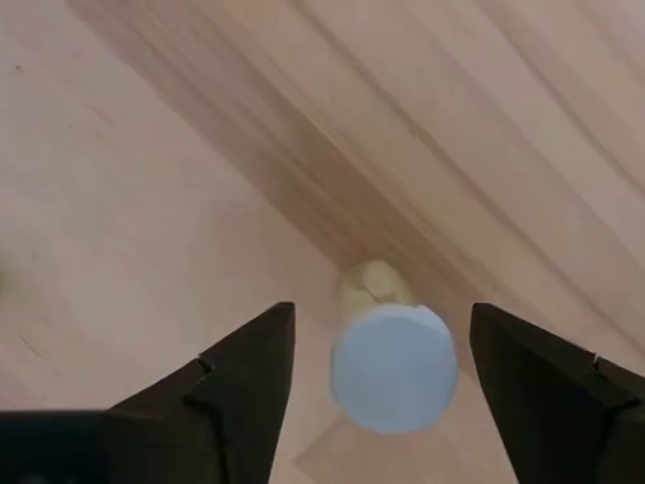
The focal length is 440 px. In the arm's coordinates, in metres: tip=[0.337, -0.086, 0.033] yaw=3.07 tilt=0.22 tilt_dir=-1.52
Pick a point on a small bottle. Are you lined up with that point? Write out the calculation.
Small bottle: at (391, 360)
Spot straight below the gripper: (389, 318)
Error right in the image ≈ -0.001 m
Error up in the image ≈ -0.001 m
Image right, in the arm's axes = (cos(yaw), sin(yaw)) = (cos(3.07), sin(3.07)) = (-0.997, 0.072)
Image up, in the arm's axes = (-sin(yaw), cos(yaw)) = (-0.072, -0.997)
Move = error right × image right + error up × image up = -0.001 × (-0.997, 0.072) + (-0.001) × (-0.072, -0.997) = (0.001, 0.001) m
Goal = tip + move = (0.337, -0.086) + (0.001, 0.001) = (0.338, -0.085) m
Distance to move = √(0.001² + 0.001²) = 0.001 m
Lined up (within 0.02 m)? 0.001 < 0.02, so yes
